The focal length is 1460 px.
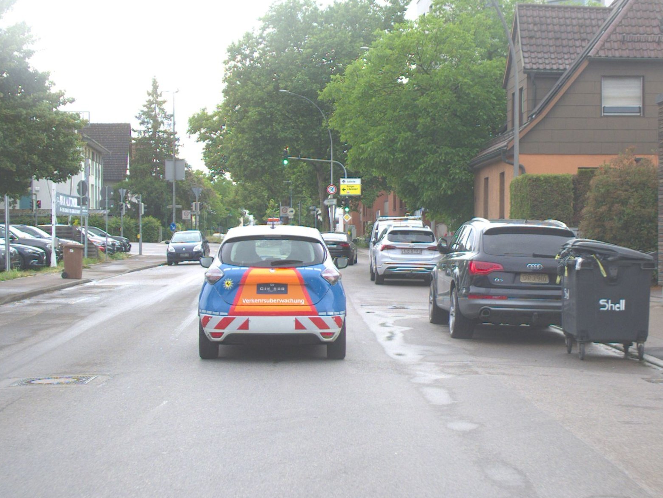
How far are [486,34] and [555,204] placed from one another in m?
15.1

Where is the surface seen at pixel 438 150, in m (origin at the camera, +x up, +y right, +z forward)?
(3.43, 3.77, 51.44)

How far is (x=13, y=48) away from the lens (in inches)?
1214

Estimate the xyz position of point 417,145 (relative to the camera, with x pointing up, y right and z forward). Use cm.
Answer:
(363, 303, 5138)

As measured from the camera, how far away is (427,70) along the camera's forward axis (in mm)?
51932

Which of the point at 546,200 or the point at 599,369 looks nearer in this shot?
the point at 599,369

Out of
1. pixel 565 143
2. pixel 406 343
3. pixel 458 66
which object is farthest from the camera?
pixel 458 66

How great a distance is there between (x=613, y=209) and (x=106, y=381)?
22612 mm

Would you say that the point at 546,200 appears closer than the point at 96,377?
No

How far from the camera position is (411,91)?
53.5m

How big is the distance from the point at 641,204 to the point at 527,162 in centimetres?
713

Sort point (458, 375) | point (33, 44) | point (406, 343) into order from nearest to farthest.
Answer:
point (458, 375) → point (406, 343) → point (33, 44)

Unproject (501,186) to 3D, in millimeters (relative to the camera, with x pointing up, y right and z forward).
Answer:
(2085, 5773, 49659)

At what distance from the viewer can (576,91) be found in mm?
42261

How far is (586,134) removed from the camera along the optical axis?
42.4 metres

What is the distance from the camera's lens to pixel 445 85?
50955 mm

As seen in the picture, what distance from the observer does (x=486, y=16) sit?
2140 inches

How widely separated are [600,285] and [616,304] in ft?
0.99

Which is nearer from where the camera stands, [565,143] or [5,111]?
[5,111]

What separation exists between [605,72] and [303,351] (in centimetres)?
2800

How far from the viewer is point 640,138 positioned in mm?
42383

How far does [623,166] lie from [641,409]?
2341 cm

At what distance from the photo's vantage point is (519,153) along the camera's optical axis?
42292mm
